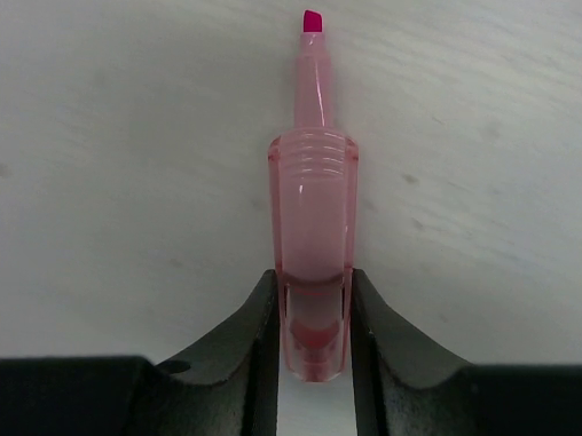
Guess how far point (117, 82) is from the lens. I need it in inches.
around 5.7 in

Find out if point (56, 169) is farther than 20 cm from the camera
no

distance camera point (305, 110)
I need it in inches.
around 5.4 in

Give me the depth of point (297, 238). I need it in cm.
around 14.2 cm

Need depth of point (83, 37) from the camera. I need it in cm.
around 14.1 cm

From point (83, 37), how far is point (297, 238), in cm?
around 9.0 cm

